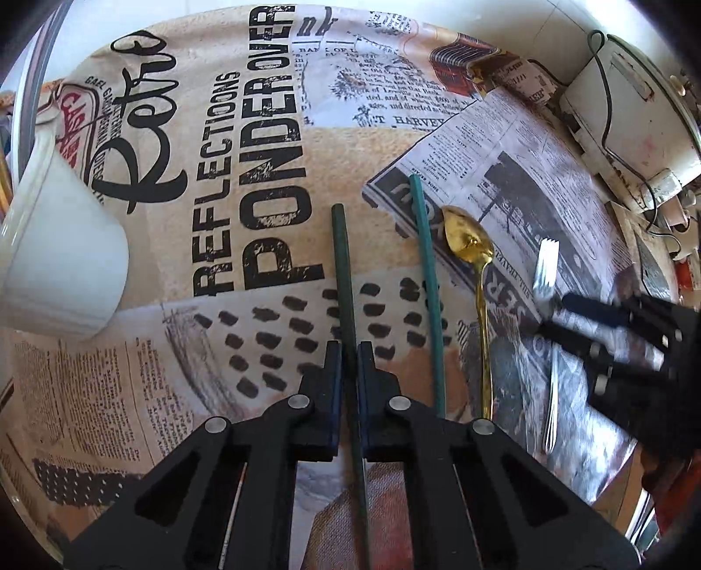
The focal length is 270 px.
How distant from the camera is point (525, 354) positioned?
146 mm

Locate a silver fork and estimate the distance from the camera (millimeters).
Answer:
(546, 267), 163 millimeters

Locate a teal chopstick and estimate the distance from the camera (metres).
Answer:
(427, 280), 0.143 metres

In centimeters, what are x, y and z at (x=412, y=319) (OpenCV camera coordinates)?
(3.2, 2.0, 13.9)

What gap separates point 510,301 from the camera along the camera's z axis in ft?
0.50

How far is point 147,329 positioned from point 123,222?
0.07 metres

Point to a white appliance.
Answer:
(635, 122)

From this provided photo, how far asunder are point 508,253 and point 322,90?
0.628 feet

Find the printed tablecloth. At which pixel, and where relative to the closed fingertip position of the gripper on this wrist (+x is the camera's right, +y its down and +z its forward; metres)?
(262, 131), offset (-0.061, -0.139, 0.028)

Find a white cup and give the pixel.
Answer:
[57,262]

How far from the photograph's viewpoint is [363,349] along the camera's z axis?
0.11 m

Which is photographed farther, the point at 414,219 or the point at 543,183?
the point at 543,183

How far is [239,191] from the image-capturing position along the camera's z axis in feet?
0.47

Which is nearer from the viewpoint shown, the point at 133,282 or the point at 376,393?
the point at 376,393

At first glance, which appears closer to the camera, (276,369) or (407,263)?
(276,369)

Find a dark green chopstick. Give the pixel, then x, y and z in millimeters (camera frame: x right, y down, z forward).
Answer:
(341,245), at (-5, -20, 141)

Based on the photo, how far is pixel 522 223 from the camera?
0.17 meters

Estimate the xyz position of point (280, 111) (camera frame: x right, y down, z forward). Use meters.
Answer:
(-0.053, -0.127, 0.166)

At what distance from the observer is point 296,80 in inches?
7.08

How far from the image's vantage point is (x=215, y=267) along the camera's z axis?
128mm

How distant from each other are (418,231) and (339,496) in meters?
0.15

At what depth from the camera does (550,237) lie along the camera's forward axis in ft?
0.59

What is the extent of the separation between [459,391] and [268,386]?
0.10 m
